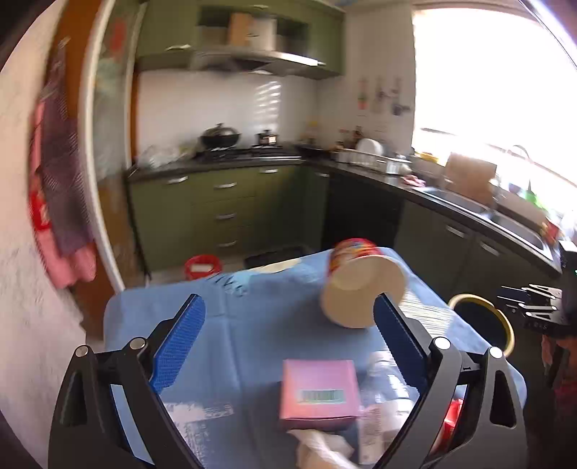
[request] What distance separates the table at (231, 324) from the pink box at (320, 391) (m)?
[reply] 0.186
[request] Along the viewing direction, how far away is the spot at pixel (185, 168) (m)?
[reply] 1.242
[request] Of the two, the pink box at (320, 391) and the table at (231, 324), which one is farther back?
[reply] table
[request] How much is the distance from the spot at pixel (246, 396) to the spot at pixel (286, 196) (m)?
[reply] 1.539
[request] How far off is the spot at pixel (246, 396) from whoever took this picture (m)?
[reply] 0.221
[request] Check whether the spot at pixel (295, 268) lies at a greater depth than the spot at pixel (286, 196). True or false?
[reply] false
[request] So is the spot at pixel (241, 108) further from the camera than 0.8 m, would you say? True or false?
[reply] true
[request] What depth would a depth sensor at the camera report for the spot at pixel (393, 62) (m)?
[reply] 1.192
